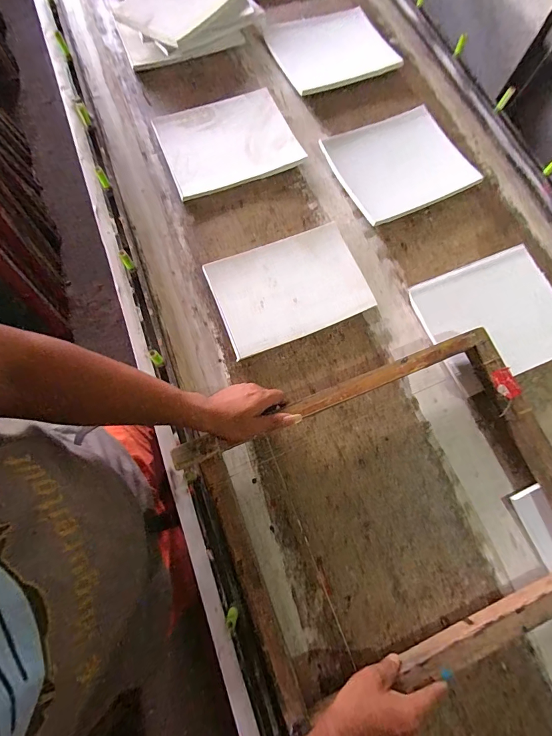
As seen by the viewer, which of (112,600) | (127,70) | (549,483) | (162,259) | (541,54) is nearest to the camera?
(112,600)

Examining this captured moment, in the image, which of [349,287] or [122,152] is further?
[122,152]

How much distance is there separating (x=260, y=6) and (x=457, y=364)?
0.932 metres

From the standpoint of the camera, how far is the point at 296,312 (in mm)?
661

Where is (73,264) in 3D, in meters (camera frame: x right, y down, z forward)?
(-0.845, -0.438, 1.550)

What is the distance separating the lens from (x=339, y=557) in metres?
0.574

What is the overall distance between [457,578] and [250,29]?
1.168m

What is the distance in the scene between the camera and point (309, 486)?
1.982ft

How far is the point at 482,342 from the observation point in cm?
60.3

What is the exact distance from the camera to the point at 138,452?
0.686m

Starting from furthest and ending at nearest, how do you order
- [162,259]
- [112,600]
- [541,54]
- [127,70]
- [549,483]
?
[541,54] > [127,70] > [162,259] > [549,483] > [112,600]

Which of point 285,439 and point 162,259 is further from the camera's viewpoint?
point 162,259

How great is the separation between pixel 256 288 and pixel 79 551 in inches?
18.48

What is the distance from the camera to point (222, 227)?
0.724 metres

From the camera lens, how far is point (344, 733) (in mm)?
432

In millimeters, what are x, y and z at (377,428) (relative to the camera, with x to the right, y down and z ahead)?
(171, 99, 630)

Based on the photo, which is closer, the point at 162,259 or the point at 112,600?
the point at 112,600

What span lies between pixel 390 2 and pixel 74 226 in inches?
56.70

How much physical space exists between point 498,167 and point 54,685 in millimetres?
1027

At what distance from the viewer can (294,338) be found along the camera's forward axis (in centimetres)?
64.9

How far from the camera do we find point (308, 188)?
74.6cm

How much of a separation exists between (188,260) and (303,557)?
547mm

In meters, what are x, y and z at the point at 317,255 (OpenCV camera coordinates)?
(0.079, -0.215, 0.686)
